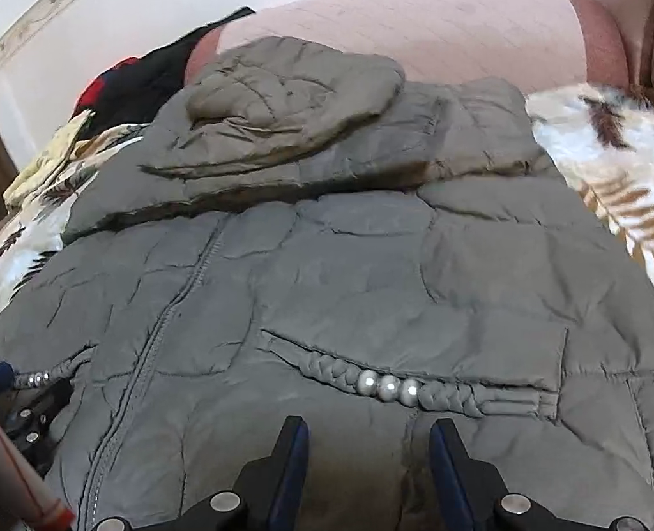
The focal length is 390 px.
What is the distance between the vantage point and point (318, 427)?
142mm

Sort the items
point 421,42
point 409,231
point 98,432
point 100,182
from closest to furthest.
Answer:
point 98,432 → point 409,231 → point 100,182 → point 421,42

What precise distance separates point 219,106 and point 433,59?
38.9cm

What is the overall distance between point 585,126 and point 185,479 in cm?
50.2

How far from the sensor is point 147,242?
311 millimetres

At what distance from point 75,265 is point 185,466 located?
274 mm

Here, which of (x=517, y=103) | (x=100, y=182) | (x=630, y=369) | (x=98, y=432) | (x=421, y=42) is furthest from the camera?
(x=421, y=42)

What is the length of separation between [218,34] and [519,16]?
54.0cm

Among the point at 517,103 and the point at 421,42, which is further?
the point at 421,42

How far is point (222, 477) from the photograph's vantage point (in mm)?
130

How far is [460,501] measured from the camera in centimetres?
7.0

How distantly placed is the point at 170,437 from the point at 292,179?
207mm

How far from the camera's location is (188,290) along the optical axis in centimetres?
24.0

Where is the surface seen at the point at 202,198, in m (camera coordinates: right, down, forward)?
(-0.106, -0.059, 0.321)

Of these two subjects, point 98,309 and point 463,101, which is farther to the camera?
point 463,101

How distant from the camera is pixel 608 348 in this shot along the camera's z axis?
13.0cm

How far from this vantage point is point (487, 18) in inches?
19.84

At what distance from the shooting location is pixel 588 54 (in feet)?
1.561

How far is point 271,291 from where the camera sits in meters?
0.216

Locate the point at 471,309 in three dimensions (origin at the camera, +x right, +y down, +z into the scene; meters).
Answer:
(0.065, 0.019, 0.170)

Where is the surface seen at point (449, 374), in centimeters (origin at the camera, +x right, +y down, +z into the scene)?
(4.9, 4.3, 14.7)

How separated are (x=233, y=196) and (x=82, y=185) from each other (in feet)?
1.734

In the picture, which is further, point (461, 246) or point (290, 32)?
point (290, 32)
